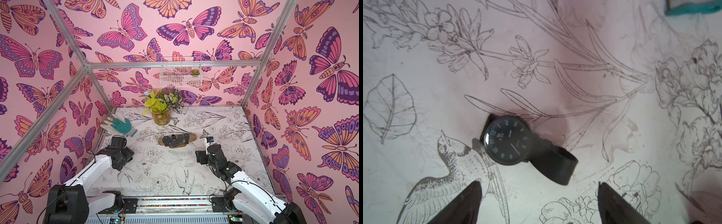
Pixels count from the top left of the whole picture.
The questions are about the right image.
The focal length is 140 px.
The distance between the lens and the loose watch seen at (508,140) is 11.0 centimetres.
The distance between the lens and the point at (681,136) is 18.0 centimetres.
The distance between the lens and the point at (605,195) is 8.3 centimetres.
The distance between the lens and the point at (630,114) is 15.5 centimetres.
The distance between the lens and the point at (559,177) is 10.7 centimetres.
